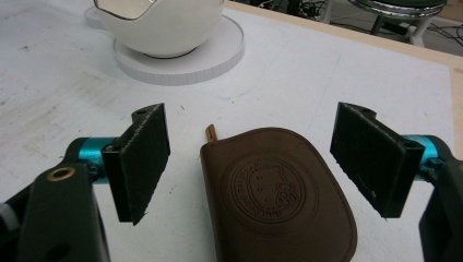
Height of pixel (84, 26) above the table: 0 cm
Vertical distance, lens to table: 16 cm
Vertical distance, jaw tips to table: 7 cm
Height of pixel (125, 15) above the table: 7 cm
